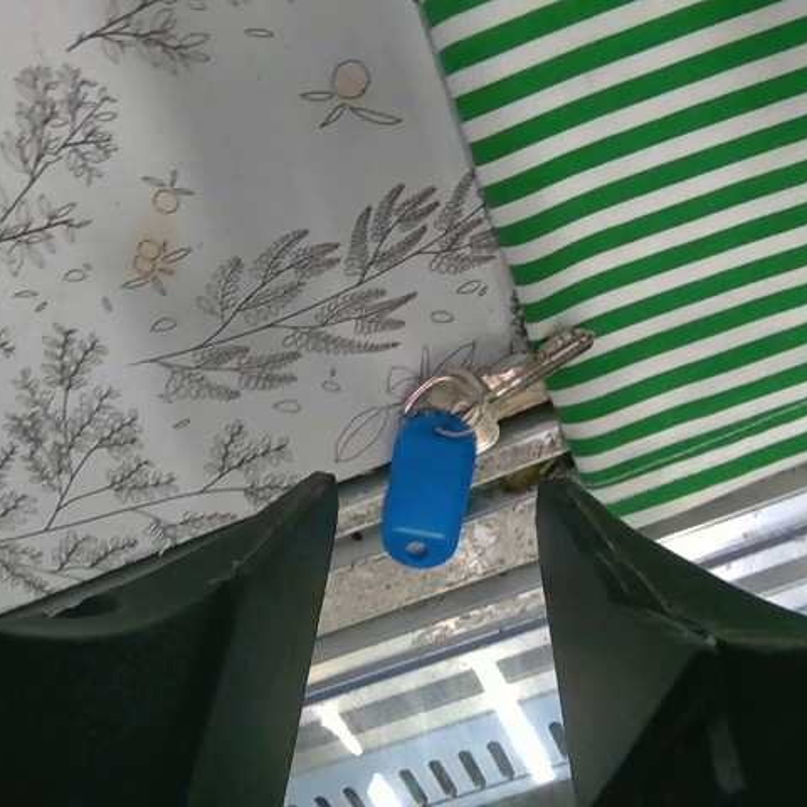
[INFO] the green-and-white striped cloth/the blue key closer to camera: green-and-white striped cloth
